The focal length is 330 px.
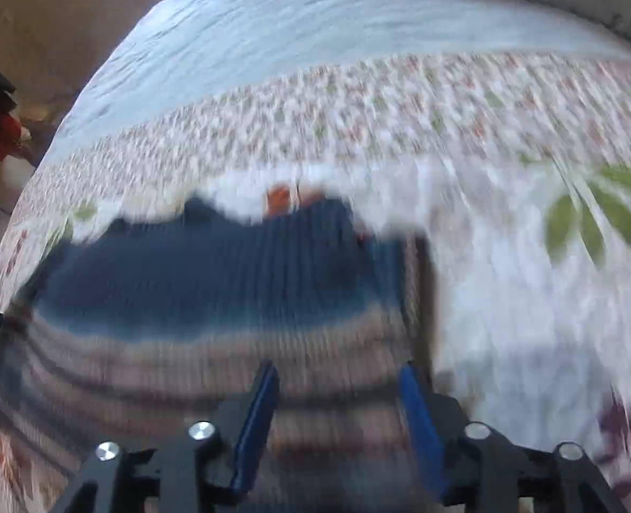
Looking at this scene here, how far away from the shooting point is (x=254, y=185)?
0.885 ft

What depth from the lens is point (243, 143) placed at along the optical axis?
1.005ft

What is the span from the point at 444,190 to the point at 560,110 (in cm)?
13.7

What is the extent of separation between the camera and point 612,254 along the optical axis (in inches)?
5.48

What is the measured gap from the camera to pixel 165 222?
11.04 inches

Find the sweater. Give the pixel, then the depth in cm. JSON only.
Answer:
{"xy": [210, 302], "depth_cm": 19.8}

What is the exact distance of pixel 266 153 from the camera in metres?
0.28

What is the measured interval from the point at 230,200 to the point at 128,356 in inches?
5.85

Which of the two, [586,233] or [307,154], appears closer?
[586,233]

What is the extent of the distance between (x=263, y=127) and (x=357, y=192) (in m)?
0.14

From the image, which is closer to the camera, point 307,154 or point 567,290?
point 567,290

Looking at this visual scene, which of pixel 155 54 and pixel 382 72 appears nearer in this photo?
pixel 382 72

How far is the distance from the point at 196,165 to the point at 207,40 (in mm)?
420

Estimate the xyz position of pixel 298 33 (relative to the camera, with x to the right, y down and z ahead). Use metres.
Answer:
(-0.032, -0.334, 0.410)

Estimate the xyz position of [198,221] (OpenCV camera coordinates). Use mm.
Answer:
(-94, -30, 254)

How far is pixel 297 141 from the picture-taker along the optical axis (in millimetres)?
279

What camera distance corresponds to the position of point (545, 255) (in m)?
0.16

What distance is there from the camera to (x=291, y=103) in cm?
31.1
